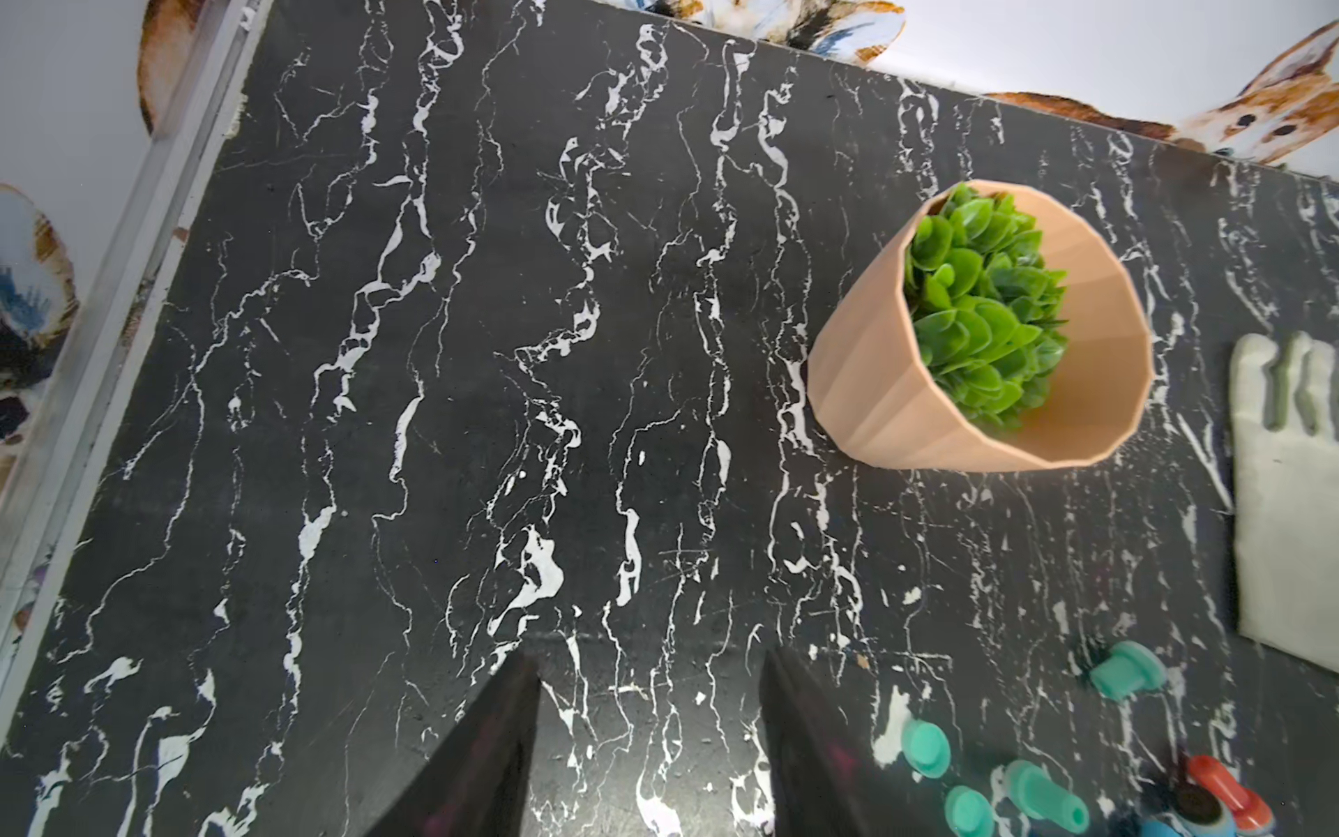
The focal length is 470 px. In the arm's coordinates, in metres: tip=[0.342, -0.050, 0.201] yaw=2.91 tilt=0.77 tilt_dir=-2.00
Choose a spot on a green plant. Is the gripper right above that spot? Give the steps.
Green plant: pixel (983, 289)
Going straight down, the gripper lands at: (596, 596)
Error right in the image ≈ 0.157 m
Error up in the image ≈ 0.125 m
Image right, in the arm's axes = (cos(yaw), sin(yaw)) = (cos(2.91), sin(2.91)) = (-0.973, 0.230)
Image up, in the arm's axes = (-sin(yaw), cos(yaw)) = (-0.230, -0.973)
Move = error right · image right + error up · image up = 0.157 · (-0.973, 0.230) + 0.125 · (-0.230, -0.973) = (-0.182, -0.086) m
New position = tip + move = (0.342, -0.050) + (-0.182, -0.086) = (0.160, -0.136) m
Distance to move = √((-0.182)² + (-0.086)²) = 0.201 m
Lined up (within 0.02 m)? 0.201 ≥ 0.02, so no
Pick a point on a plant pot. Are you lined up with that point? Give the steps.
Plant pot: pixel (886, 411)
Going straight down, the gripper lands at: (596, 596)
Error right in the image ≈ 0.134 m
Error up in the image ≈ 0.084 m
Image right, in the arm's axes = (cos(yaw), sin(yaw)) = (cos(2.91), sin(2.91)) = (-0.973, 0.230)
Image up, in the arm's axes = (-sin(yaw), cos(yaw)) = (-0.230, -0.973)
Move = error right · image right + error up · image up = 0.134 · (-0.973, 0.230) + 0.084 · (-0.230, -0.973) = (-0.150, -0.051) m
New position = tip + move = (0.342, -0.050) + (-0.150, -0.051) = (0.192, -0.101) m
Distance to move = √((-0.150)² + (-0.051)²) = 0.158 m
Lined up (within 0.02 m)? 0.158 ≥ 0.02, so no
